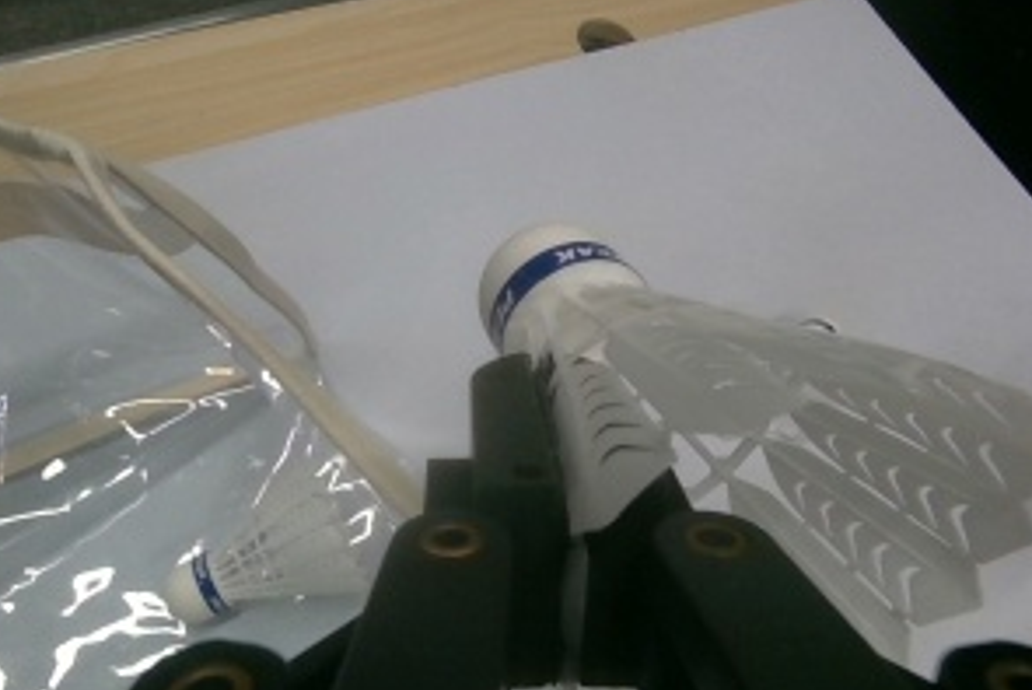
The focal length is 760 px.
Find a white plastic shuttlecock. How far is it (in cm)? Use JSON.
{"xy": [288, 555], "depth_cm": 30.6}
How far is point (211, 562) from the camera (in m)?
0.305
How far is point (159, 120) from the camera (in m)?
0.437
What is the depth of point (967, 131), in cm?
59.2
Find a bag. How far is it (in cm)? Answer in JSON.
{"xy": [29, 404], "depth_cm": 33.6}
